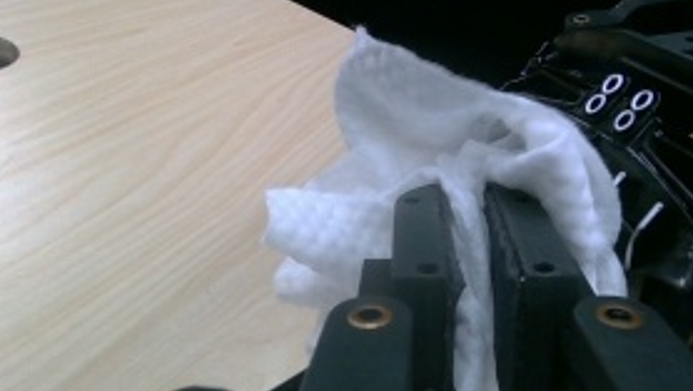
Is the crumpled white wipe at <432, 133> less than 20 centimetres out from the lens?
Answer: Yes
At what distance from the camera does the spot at pixel <1, 200> appear in cm? Roughly is fine. Spell it out.
Answer: Twenty-eight centimetres
Of the spot at pixel <607, 317> and the spot at pixel <422, 73>, which sits deeper in the scene?
Answer: The spot at pixel <422, 73>
The spot at pixel <118, 1> — depth in cm? Roughly is fine. Spell it out.
Answer: Forty-five centimetres
